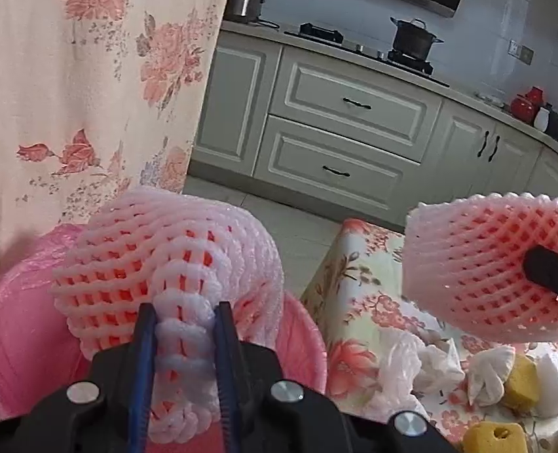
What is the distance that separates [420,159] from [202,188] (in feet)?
3.391

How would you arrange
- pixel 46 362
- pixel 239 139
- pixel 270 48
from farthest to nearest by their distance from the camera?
pixel 239 139, pixel 270 48, pixel 46 362

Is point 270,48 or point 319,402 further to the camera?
point 270,48

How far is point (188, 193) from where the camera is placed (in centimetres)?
181.3

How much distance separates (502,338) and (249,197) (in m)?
1.778

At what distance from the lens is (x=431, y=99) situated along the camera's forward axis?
5.361 feet

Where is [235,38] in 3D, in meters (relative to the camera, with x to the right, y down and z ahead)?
(-0.159, -0.812, 1.619)

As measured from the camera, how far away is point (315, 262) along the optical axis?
5.382ft

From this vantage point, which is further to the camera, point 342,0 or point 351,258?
point 342,0

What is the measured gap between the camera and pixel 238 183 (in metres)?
1.942

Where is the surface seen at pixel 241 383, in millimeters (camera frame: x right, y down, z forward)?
(-7, 33, 82)

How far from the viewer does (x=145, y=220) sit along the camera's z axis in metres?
0.147

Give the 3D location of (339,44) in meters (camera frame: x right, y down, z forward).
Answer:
(0.309, -0.813, 1.705)

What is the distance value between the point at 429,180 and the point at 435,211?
172.2 cm

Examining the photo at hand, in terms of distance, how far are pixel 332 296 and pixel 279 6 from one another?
1951 mm

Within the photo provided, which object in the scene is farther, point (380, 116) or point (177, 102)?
point (380, 116)

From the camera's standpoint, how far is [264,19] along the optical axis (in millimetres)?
2023

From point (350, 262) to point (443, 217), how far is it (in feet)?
1.092

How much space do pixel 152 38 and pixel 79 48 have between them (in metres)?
0.164

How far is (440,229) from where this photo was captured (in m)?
0.201

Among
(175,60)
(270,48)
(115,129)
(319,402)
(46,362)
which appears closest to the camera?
(319,402)

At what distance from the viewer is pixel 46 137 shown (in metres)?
0.283

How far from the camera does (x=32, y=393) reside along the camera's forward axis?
280 millimetres
